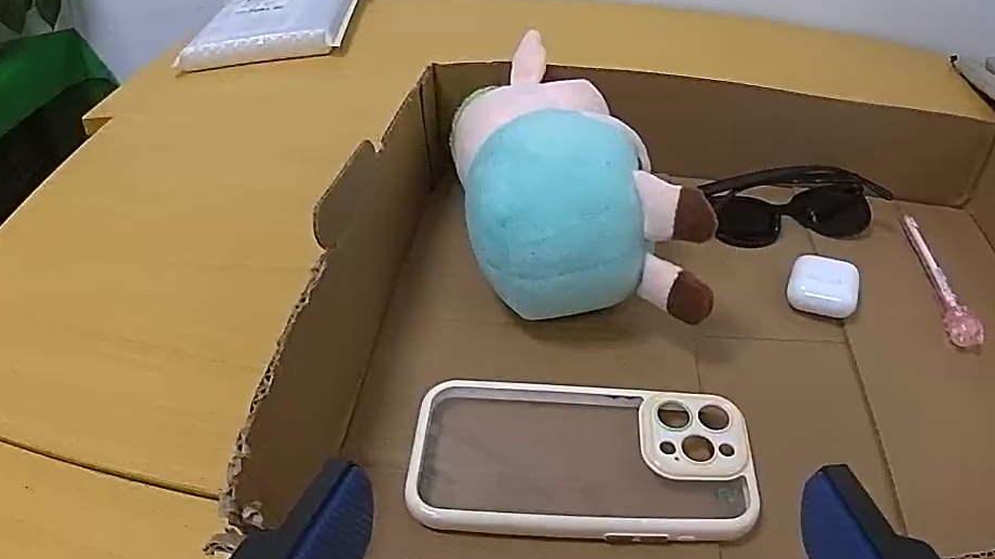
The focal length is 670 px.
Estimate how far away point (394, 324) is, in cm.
35.6
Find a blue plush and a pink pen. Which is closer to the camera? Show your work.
Blue plush: pixel (554, 204), depth ≈ 30.9 cm
Pink pen: pixel (961, 325), depth ≈ 37.3 cm
Comparison: 30.9 < 37.3
Closer: blue plush
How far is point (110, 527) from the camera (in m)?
0.244
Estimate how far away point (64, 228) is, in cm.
41.3
